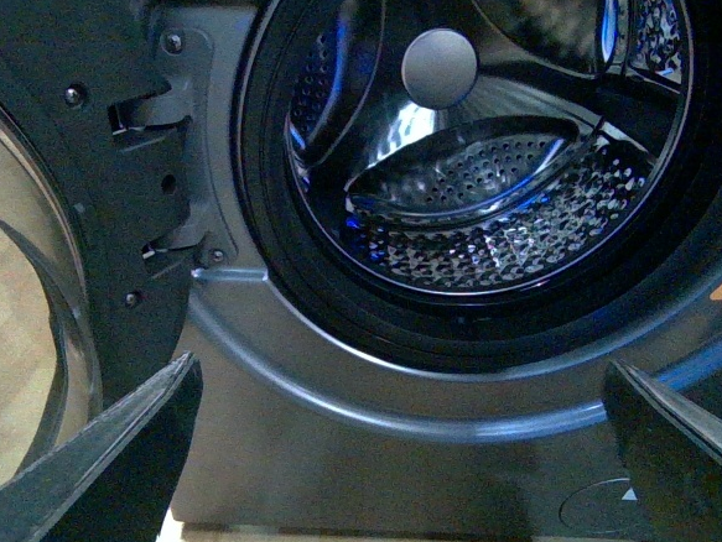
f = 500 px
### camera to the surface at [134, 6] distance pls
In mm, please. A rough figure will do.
284

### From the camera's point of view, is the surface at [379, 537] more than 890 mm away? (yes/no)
no

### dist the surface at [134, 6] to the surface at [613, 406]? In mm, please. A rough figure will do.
317

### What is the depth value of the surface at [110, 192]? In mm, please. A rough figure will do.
271

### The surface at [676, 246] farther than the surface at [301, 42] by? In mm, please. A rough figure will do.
96

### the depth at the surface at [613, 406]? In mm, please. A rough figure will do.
97

